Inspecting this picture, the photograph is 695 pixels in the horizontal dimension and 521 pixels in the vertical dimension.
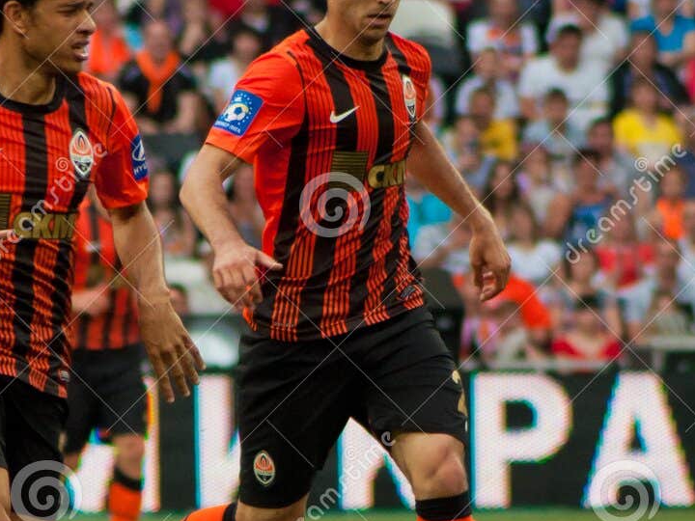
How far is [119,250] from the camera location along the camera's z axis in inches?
269

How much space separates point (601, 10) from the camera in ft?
68.9

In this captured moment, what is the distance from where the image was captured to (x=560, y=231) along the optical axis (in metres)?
19.0

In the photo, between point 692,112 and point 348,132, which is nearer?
point 348,132

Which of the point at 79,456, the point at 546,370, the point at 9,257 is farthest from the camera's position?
the point at 546,370

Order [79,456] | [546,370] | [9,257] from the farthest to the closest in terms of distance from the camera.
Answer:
[546,370] > [79,456] > [9,257]

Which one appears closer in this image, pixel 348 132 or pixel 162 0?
pixel 348 132

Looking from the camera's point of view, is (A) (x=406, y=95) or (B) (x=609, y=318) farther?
(B) (x=609, y=318)

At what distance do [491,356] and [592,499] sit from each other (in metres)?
1.40

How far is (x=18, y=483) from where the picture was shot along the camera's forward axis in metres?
6.70

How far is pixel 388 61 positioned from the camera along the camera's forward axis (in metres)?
7.38

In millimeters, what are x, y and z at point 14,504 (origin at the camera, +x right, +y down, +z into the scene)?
(-963, 706, 6536)

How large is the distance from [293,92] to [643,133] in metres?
13.1

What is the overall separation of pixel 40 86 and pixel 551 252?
12.3m

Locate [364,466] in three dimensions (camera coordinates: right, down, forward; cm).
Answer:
(13, 156, 1728)

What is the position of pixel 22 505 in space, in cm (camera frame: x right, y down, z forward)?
(-97, 73, 674)

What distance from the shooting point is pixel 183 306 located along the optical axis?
58.0 feet

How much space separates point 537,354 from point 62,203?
11.9m

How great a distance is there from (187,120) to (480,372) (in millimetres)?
3575

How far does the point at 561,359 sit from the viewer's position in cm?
1781

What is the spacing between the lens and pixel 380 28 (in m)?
7.18

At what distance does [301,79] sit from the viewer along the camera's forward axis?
7.18m

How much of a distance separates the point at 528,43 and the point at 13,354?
48.3 ft
